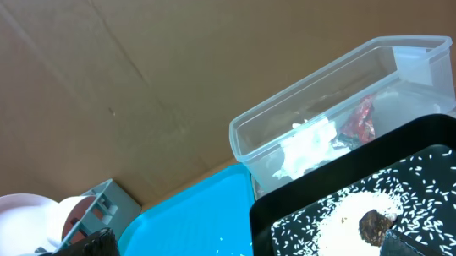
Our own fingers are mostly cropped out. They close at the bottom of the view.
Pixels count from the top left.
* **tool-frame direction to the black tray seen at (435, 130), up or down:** Down
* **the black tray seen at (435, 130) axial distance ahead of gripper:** 10in
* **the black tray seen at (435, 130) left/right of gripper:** Right
